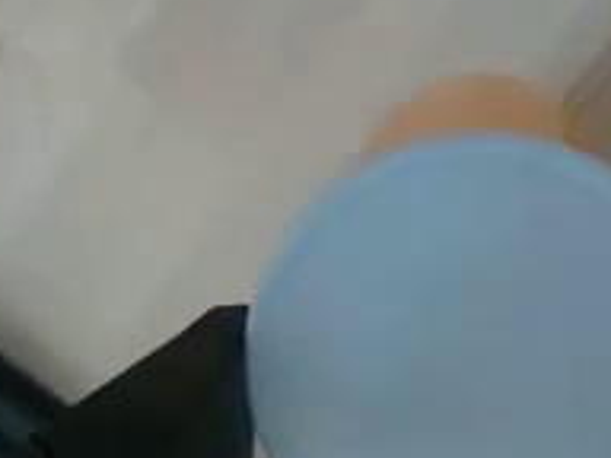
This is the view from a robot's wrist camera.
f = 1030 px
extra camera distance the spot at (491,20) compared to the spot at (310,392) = 168 millimetres.
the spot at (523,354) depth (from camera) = 94 millimetres.
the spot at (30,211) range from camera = 297 millimetres.
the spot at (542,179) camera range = 90 millimetres.
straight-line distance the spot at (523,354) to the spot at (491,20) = 186 millimetres.
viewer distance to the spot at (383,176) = 92 millimetres.
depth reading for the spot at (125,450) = 75 millimetres.
